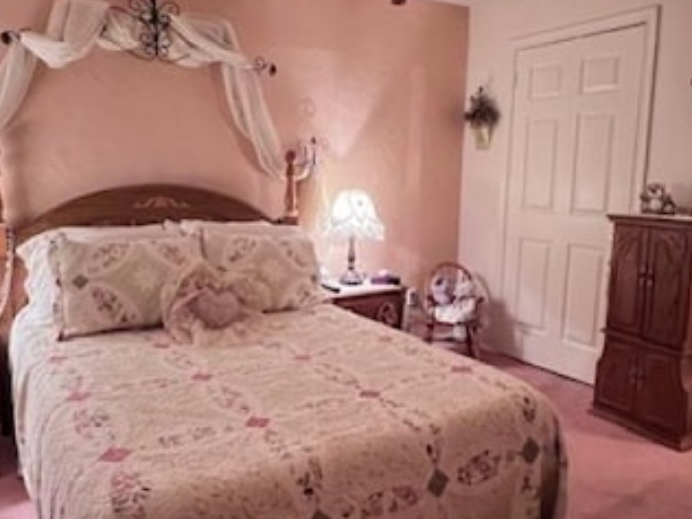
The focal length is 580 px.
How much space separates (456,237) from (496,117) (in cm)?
97

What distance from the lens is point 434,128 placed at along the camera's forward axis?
4.41 metres

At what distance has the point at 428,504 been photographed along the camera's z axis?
1648 mm

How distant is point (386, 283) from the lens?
12.4ft

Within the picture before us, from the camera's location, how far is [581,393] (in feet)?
12.6

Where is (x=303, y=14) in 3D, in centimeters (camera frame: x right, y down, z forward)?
(-28, -155, 364)

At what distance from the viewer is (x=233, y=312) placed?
250 cm

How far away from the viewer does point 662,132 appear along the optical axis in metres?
3.40

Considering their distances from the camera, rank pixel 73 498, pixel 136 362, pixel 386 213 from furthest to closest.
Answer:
pixel 386 213 > pixel 136 362 > pixel 73 498

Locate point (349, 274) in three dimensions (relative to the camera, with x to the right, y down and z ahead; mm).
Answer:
(5, 97, 3808)

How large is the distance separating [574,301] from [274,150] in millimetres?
2213

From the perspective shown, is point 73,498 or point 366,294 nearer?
point 73,498

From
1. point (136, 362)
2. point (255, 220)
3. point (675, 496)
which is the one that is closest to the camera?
point (136, 362)

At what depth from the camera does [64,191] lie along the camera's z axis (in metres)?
2.96

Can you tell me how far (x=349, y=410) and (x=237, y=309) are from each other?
963 mm

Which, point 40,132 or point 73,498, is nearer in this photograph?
point 73,498

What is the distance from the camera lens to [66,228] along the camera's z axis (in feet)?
9.21

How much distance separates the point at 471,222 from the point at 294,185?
1.64m

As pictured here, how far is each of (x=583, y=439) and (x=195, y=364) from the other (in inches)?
86.2

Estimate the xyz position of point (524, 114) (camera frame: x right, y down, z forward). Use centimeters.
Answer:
(123, -102, 416)

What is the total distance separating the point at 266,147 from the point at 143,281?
1.30 m

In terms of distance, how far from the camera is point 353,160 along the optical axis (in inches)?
158

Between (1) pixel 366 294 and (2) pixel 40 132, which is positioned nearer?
(2) pixel 40 132
